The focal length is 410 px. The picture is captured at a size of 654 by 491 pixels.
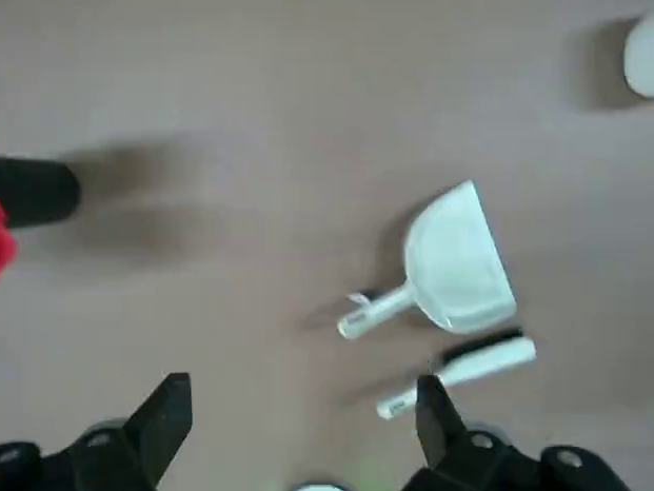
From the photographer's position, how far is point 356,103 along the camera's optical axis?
0.633 m

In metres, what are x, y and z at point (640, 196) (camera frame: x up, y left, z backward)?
(0.083, -0.528, -0.681)

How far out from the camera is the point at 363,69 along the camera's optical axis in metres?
0.625

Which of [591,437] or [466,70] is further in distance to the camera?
[591,437]

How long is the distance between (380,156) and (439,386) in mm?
549

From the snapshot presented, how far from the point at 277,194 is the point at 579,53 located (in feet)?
1.718

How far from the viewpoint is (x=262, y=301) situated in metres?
0.675

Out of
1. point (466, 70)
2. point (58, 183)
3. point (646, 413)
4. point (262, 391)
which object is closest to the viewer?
point (58, 183)

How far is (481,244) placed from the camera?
67.3cm

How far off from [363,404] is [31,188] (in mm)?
598

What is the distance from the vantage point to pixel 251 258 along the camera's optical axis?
66.2cm

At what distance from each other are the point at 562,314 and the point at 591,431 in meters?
0.241

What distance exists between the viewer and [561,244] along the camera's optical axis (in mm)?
687

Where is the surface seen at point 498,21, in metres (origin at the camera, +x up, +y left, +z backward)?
(0.343, -0.263, -0.624)

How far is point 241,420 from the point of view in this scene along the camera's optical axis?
70.5cm

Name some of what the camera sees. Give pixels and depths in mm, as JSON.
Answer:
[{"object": "dustpan", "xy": [453, 268], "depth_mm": 677}, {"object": "brush", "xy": [457, 370], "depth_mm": 659}]

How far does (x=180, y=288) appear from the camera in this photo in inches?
26.11

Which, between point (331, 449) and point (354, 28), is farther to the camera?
point (331, 449)
